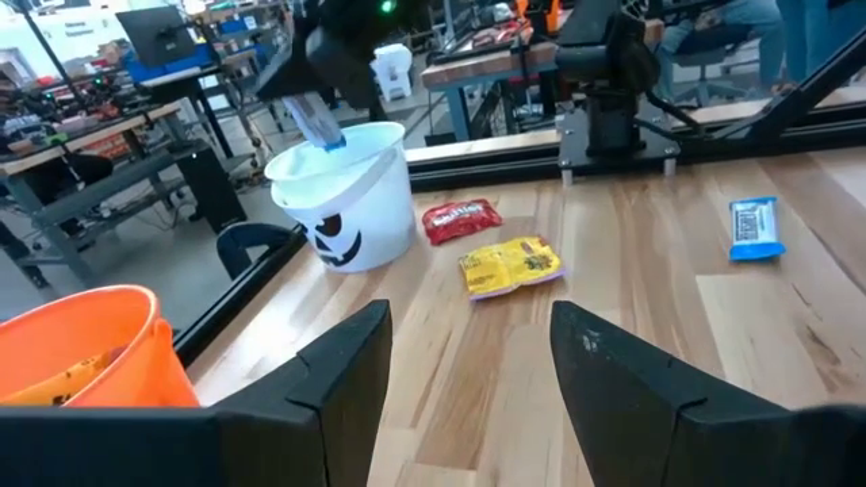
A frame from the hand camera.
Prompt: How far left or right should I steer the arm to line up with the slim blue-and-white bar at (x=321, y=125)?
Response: Left 4.9 in.

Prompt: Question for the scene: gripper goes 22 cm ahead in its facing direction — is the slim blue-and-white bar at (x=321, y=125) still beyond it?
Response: Yes.

